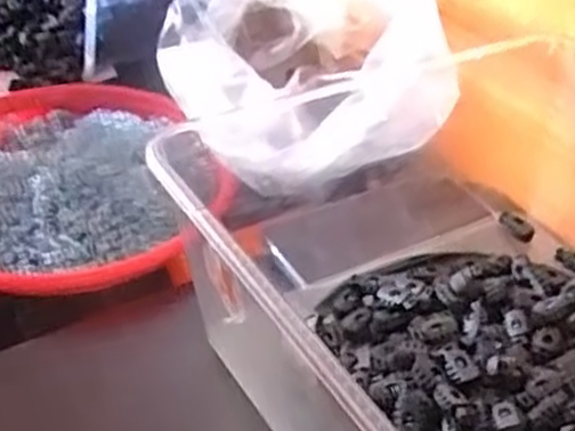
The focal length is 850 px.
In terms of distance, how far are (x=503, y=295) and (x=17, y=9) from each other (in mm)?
550

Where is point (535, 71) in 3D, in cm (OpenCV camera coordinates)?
(17.0, -9.9, 57.8)

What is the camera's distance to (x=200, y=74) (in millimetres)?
708

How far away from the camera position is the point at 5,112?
0.714 metres

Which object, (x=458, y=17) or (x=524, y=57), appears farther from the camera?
(x=458, y=17)

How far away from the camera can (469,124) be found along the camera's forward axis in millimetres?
616

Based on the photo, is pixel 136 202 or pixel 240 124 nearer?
pixel 136 202

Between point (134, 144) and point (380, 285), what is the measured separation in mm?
209

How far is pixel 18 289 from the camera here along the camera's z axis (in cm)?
55.1

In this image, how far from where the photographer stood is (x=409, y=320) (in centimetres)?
51.1

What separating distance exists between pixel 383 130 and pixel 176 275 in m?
0.172

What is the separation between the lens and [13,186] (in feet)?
1.925

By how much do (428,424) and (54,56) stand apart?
0.525 meters

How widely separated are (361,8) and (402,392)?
1.063ft

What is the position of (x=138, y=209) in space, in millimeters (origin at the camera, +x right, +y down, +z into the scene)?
(-101, -4, 588)

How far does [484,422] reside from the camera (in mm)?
430

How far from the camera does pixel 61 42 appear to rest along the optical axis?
2.622 ft

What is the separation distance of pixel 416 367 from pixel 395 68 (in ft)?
0.642

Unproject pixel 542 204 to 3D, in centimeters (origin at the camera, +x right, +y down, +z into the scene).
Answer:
(18.8, -0.8, 61.7)

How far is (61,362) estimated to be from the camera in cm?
52.3
